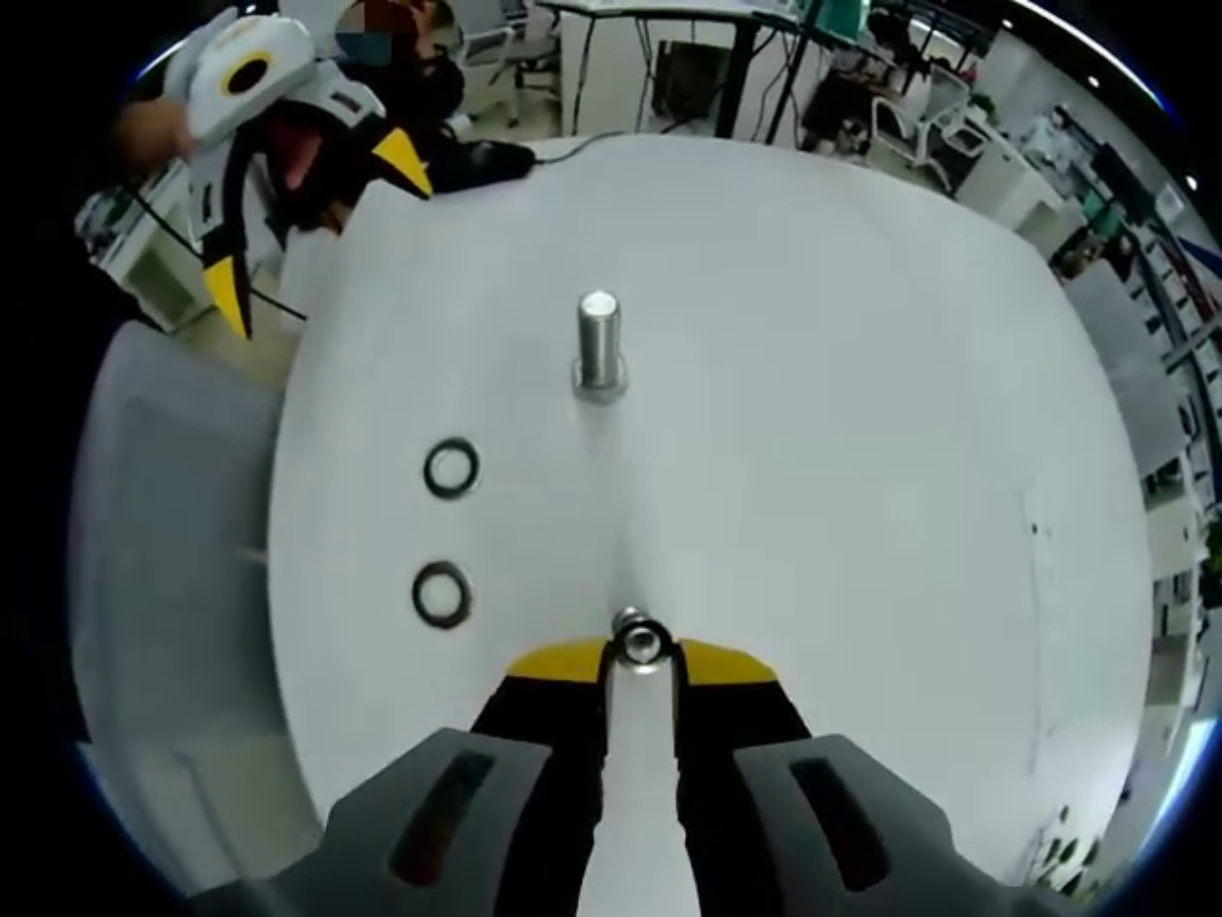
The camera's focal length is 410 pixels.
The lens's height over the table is 20 cm.
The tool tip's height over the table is 6 cm.
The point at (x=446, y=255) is 0 cm above the table.
